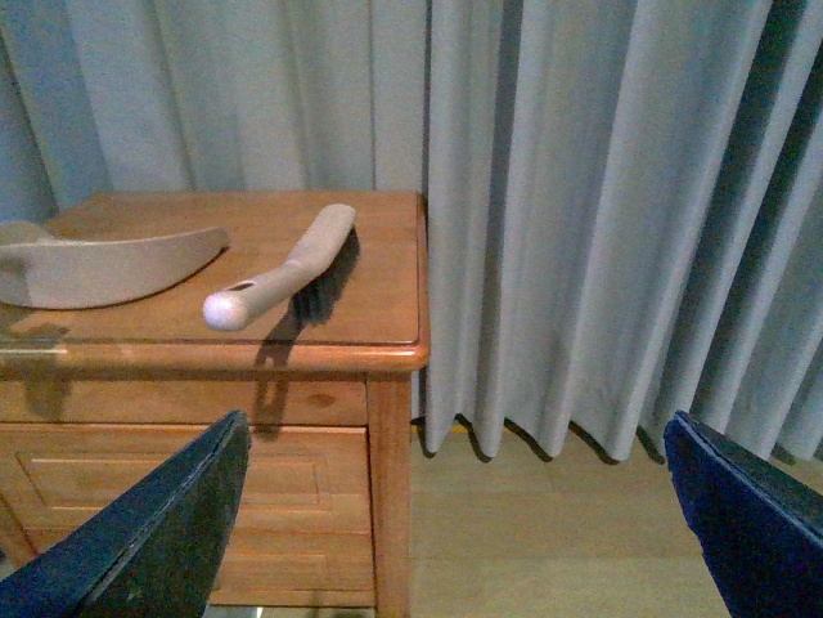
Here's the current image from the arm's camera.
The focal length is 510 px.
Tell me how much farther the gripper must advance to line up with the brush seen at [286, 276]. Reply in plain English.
In the gripper's forward direction, the gap from the tips to the brush seen at [286, 276] measures 26.1 centimeters.
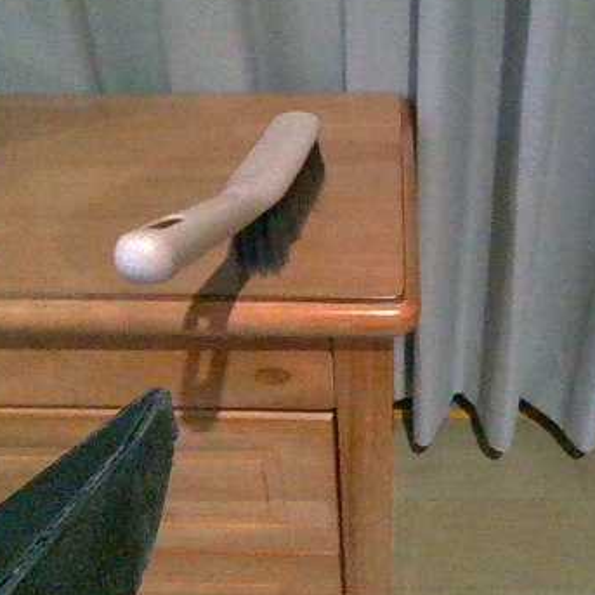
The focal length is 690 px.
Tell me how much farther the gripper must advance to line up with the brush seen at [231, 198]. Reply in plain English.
In the gripper's forward direction, the gap from the tips to the brush seen at [231, 198] measures 27.6 centimeters.
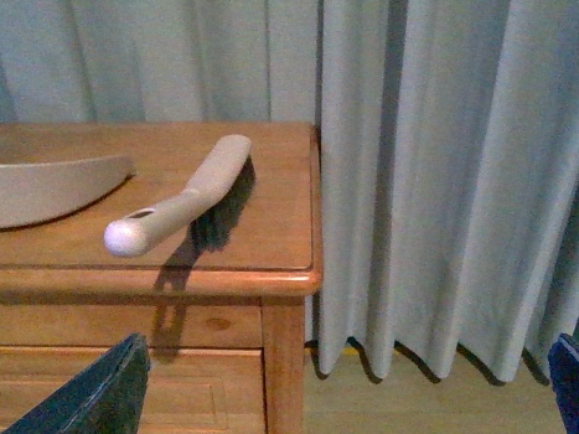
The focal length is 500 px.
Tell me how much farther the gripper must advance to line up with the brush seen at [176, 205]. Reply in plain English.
In the gripper's forward direction, the gap from the tips to the brush seen at [176, 205] measures 25.1 centimeters.
